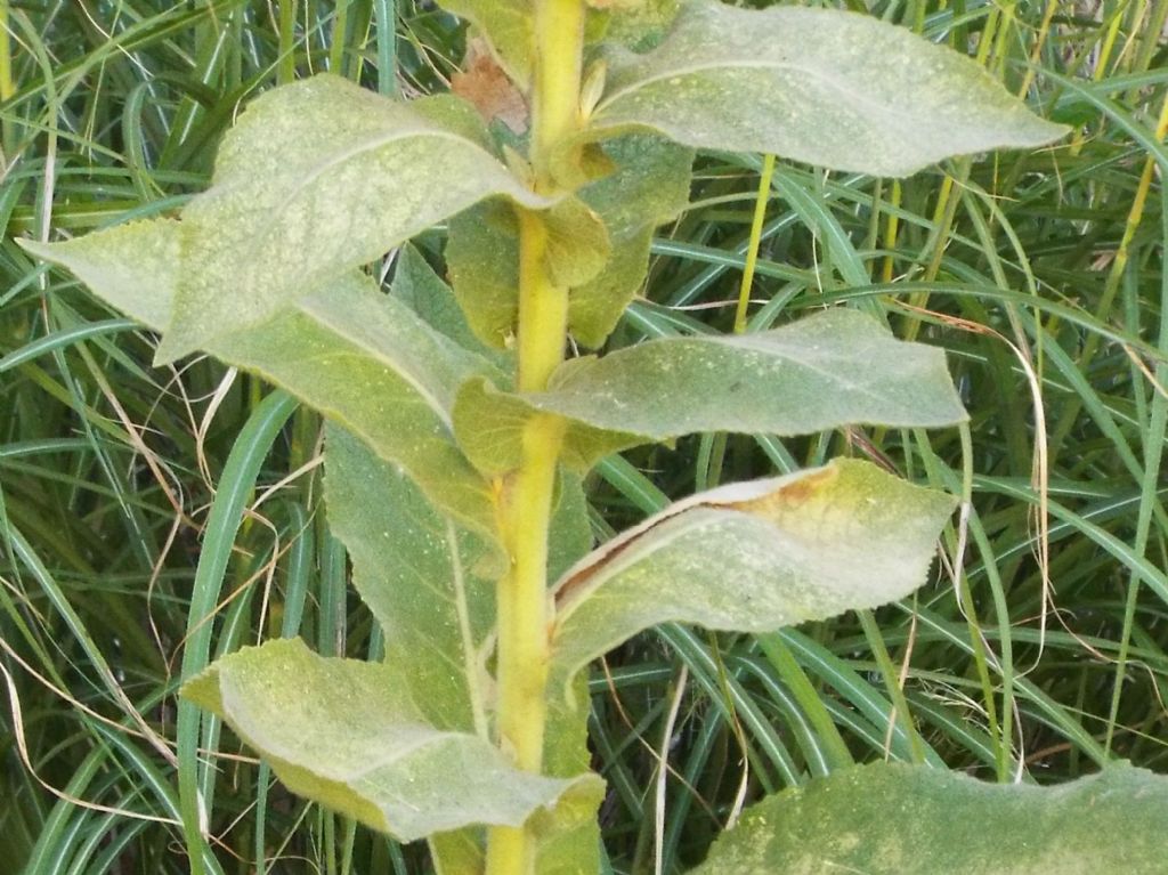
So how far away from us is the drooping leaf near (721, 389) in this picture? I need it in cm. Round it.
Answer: 72 cm
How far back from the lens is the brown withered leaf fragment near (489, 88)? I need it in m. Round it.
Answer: 0.82 m
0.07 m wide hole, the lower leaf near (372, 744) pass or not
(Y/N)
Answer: Y
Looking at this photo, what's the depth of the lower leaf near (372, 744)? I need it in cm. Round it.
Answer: 73 cm
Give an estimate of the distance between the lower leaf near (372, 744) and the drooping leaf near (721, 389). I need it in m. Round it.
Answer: 0.17 m
